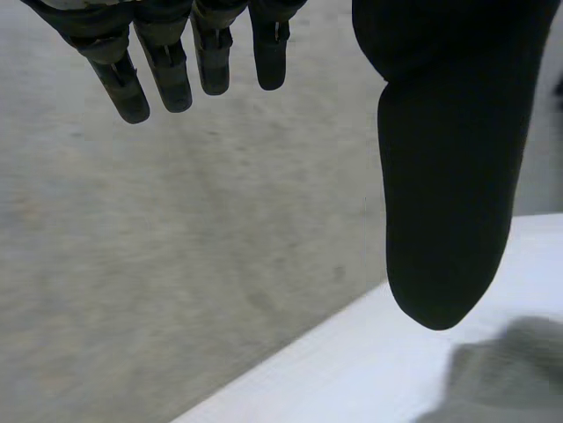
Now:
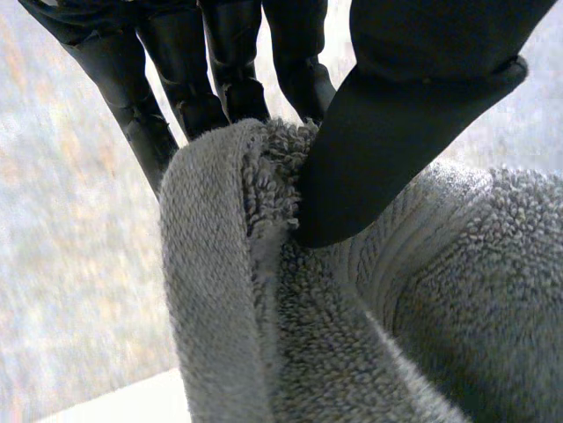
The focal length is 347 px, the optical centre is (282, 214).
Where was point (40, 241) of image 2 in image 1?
out of view
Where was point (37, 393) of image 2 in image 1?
out of view
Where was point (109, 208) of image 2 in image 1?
[37, 268]
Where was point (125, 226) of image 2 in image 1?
[60, 285]
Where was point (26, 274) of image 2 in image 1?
out of view
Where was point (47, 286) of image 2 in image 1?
out of view
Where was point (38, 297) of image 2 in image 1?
out of view
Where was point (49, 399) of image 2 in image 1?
out of view
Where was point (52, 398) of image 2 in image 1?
out of view
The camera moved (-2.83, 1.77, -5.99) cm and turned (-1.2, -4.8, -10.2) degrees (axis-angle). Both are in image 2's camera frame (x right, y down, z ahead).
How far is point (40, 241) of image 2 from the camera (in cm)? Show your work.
In image 1: out of view, so can't triangulate
Estimated depth ≈ 57.3 cm
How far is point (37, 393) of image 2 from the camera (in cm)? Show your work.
In image 1: out of view, so can't triangulate
Estimated depth ≈ 57.1 cm
